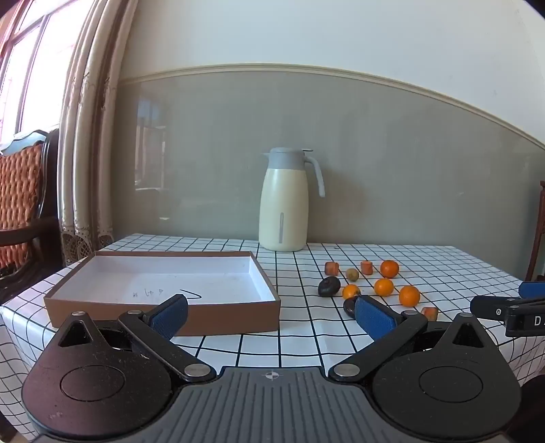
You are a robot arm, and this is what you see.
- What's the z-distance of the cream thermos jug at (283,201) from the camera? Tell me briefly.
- Depth: 64.7 centimeters.
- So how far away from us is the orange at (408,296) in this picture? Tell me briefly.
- Roughly 37.8 centimeters.
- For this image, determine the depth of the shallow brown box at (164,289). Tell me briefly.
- 40.9 centimeters.
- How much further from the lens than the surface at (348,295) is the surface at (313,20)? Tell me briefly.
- 26.0 centimeters behind.
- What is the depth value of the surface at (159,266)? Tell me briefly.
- 46.8 centimeters, roughly.
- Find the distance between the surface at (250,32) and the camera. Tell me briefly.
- About 67.3 centimeters from the camera.
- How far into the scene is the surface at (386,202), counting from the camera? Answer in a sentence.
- The camera is 78.1 centimeters from the surface at (386,202).
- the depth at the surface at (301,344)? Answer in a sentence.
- That's 29.7 centimeters.
